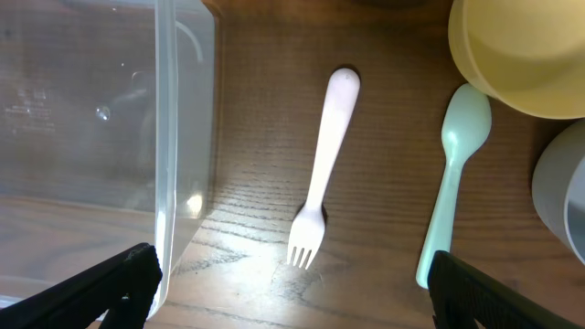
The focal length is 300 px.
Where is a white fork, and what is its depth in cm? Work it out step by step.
Position in the image: (319, 174)
Edges: (298, 267), (349, 69)
Apparent size = sqrt((349 - 298)^2 + (267 - 69)^2) = 204 px
True size ≈ 15.9 cm
Distance from the camera = focal length * true size / apparent size = 300 * 15.9 / 204 = 23.4 cm
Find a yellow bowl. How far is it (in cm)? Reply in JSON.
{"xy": [521, 55], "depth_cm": 20.0}
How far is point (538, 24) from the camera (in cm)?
19.5
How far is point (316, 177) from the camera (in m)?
0.223
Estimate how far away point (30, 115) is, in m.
0.231
